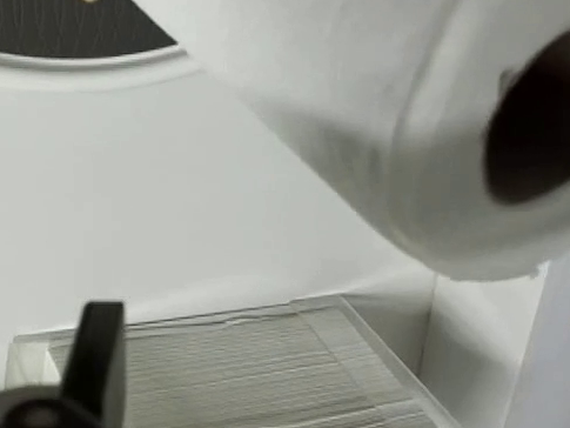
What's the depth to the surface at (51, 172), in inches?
About 19.1in.
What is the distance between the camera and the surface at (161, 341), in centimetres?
About 58.6cm.
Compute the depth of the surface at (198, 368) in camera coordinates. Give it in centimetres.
About 57.4cm.
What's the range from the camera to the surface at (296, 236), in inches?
About 24.0in.
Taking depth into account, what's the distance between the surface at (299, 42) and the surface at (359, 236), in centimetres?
About 44.4cm.
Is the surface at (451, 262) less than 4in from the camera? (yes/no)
No.
